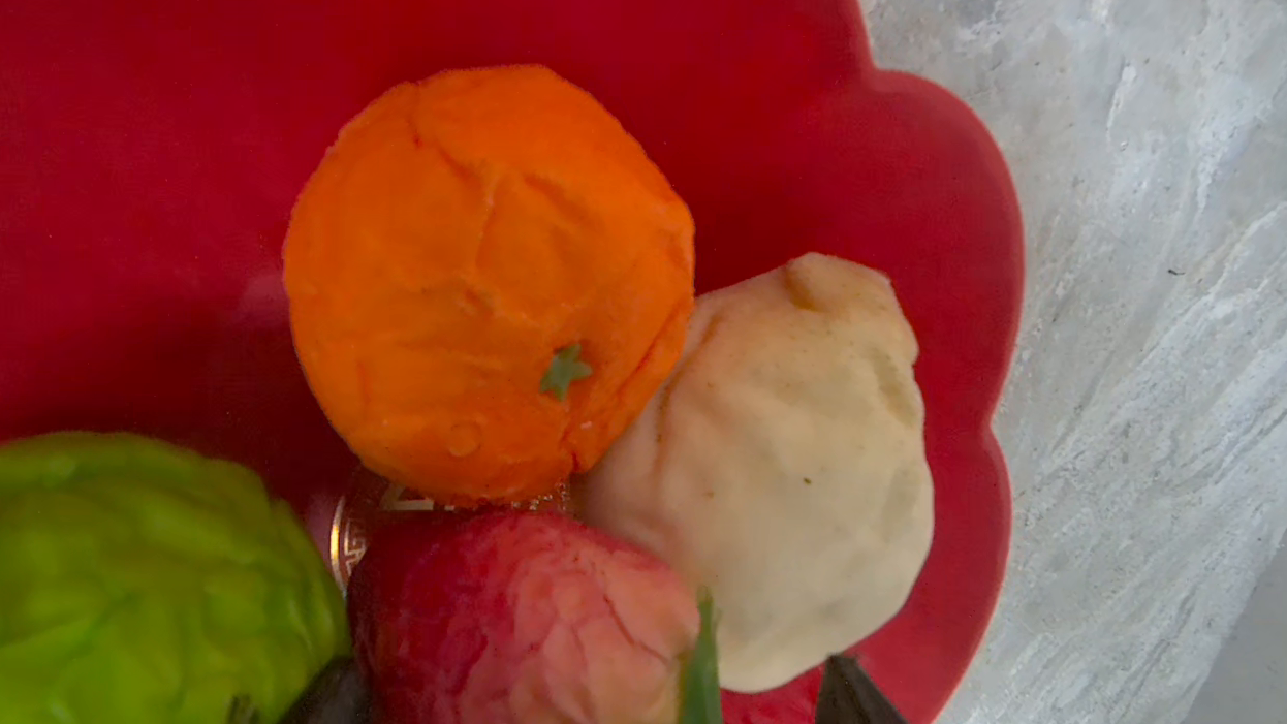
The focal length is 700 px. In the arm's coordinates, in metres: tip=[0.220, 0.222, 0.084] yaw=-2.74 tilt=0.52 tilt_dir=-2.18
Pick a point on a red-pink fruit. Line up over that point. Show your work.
Red-pink fruit: pixel (521, 625)
Spot straight below the gripper: (597, 681)
Gap right in the image ≈ -0.011 m
Gap up in the image ≈ 0.011 m
Image right, in the arm's axes = (cos(yaw), sin(yaw)) = (cos(-2.74), sin(-2.74)) = (-0.920, -0.391)
Image up, in the arm's axes = (-sin(yaw), cos(yaw)) = (0.391, -0.920)
Move = gap right × image right + gap up × image up = -0.011 × (-0.920, -0.391) + 0.011 × (0.391, -0.920) = (0.014, -0.006) m
Goal = tip + move = (0.220, 0.222) + (0.014, -0.006) = (0.234, 0.216) m
Distance to move = √(0.014² + (-0.006)²) = 0.015 m
Lined up to begin with (within 0.02 m)? 0.015 < 0.02, so yes
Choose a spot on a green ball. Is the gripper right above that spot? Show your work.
Green ball: pixel (45, 651)
Spot straight below the gripper: (597, 681)
Gap right in the image ≈ -0.060 m
Gap up in the image ≈ 0.021 m
Image right, in the arm's axes = (cos(yaw), sin(yaw)) = (cos(-2.74), sin(-2.74)) = (-0.920, -0.391)
Image up, in the arm's axes = (-sin(yaw), cos(yaw)) = (0.391, -0.920)
Move = gap right × image right + gap up × image up = -0.060 × (-0.920, -0.391) + 0.021 × (0.391, -0.920) = (0.063, 0.004) m
Goal = tip + move = (0.220, 0.222) + (0.063, 0.004) = (0.283, 0.226) m
Distance to move = √(0.063² + 0.004²) = 0.063 m
Lined up (within 0.02 m)? 0.063 ≥ 0.02, so no
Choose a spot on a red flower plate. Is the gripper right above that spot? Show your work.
Red flower plate: pixel (11, 49)
Spot straight below the gripper: (597, 681)
Gap right in the image ≈ -0.064 m
Gap up in the image ≈ 0.077 m
Image right, in the arm's axes = (cos(yaw), sin(yaw)) = (cos(-2.74), sin(-2.74)) = (-0.920, -0.391)
Image up, in the arm's axes = (-sin(yaw), cos(yaw)) = (0.391, -0.920)
Move = gap right × image right + gap up × image up = -0.064 × (-0.920, -0.391) + 0.077 × (0.391, -0.920) = (0.089, -0.046) m
Goal = tip + move = (0.220, 0.222) + (0.089, -0.046) = (0.309, 0.176) m
Distance to move = √(0.089² + (-0.046)²) = 0.100 m
Lined up (within 0.02 m)? 0.100 ≥ 0.02, so no
